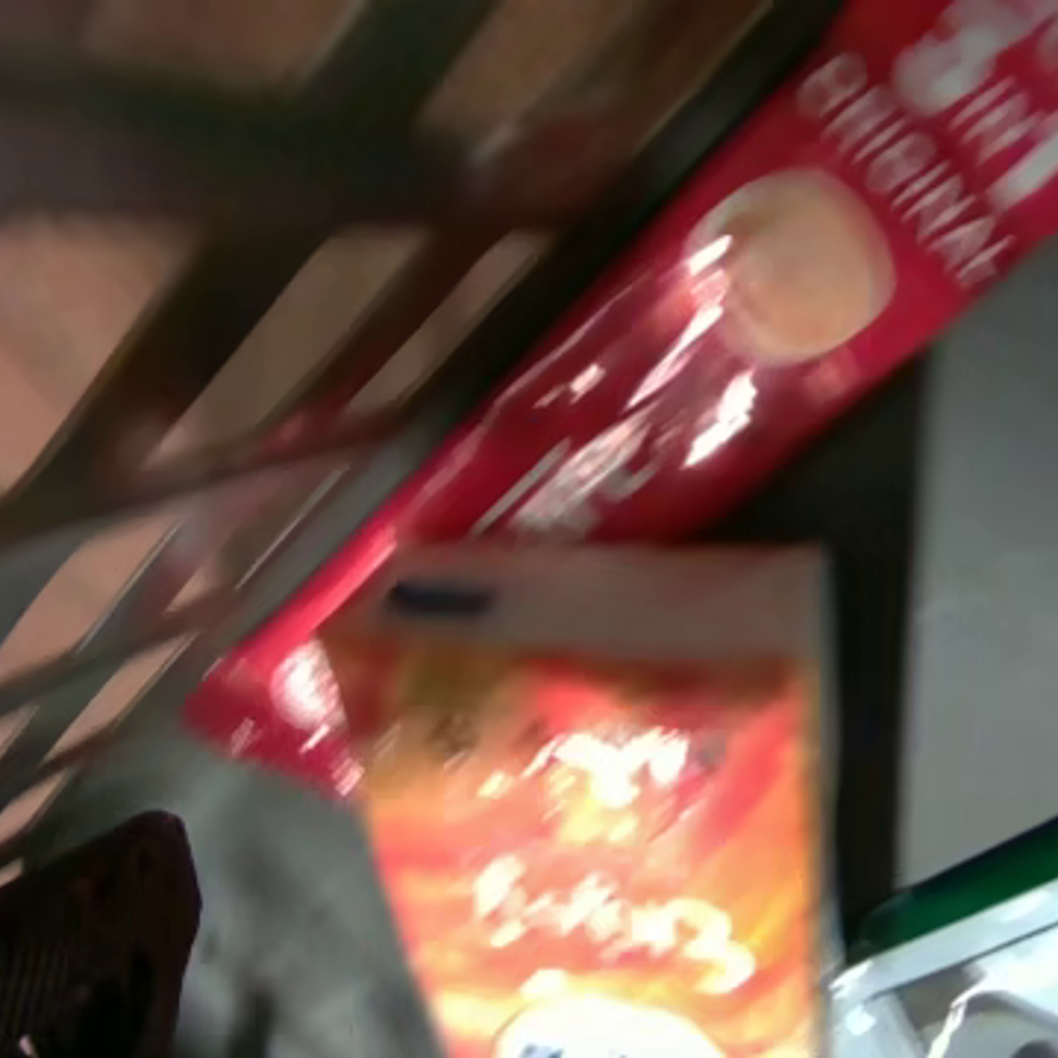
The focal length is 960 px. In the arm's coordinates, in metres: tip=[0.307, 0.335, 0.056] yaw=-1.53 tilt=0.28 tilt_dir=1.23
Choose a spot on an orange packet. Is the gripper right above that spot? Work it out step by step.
Orange packet: at (606, 824)
Spot straight below the gripper: (636, 854)
Offset right in the picture ≈ -0.004 m
Offset up in the picture ≈ 0.003 m
Picture right, in the arm's axes = (cos(yaw), sin(yaw)) = (cos(-1.53), sin(-1.53)) = (0.041, -0.999)
Picture up, in the arm's axes = (-sin(yaw), cos(yaw)) = (0.999, 0.041)
Move = offset right × picture right + offset up × picture up = -0.004 × (0.041, -0.999) + 0.003 × (0.999, 0.041) = (0.003, 0.004) m
Goal = tip + move = (0.307, 0.335) + (0.003, 0.004) = (0.310, 0.339) m
Length of the move = √(0.003² + 0.004²) = 0.005 m
Lined up (within 0.02 m)? 0.005 < 0.02, so yes
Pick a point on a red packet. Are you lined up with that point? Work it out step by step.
Red packet: at (871, 239)
Spot straight below the gripper: (636, 854)
Offset right in the picture ≈ 0.016 m
Offset up in the picture ≈ 0.059 m
Picture right, in the arm's axes = (cos(yaw), sin(yaw)) = (cos(-1.53), sin(-1.53)) = (0.041, -0.999)
Picture up, in the arm's axes = (-sin(yaw), cos(yaw)) = (0.999, 0.041)
Move = offset right × picture right + offset up × picture up = 0.016 × (0.041, -0.999) + 0.059 × (0.999, 0.041) = (0.060, -0.014) m
Goal = tip + move = (0.307, 0.335) + (0.060, -0.014) = (0.367, 0.321) m
Length of the move = √(0.060² + (-0.014)²) = 0.062 m
Lined up (within 0.02 m)? 0.062 ≥ 0.02, so no
